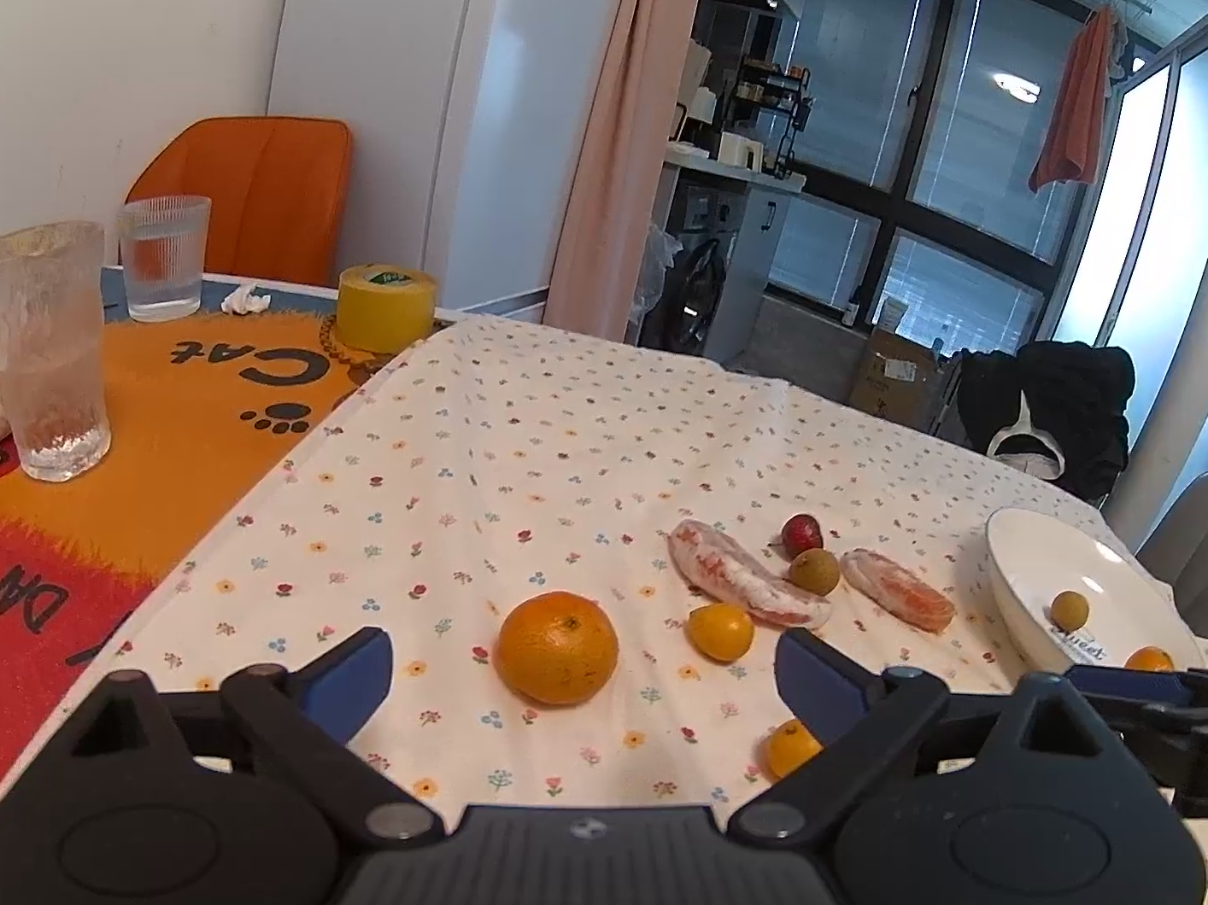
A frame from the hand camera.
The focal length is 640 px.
Please determine how far apart the orange at (557, 644) and the plate at (1041, 559) are. Round it.
Answer:
approximately 15 inches
Along the viewing direction, how far away is the yellow tape roll? Round it.
Answer:
approximately 18 inches
narrower than 3 inches, the orange at (557, 644)? True or false?
Answer:
true
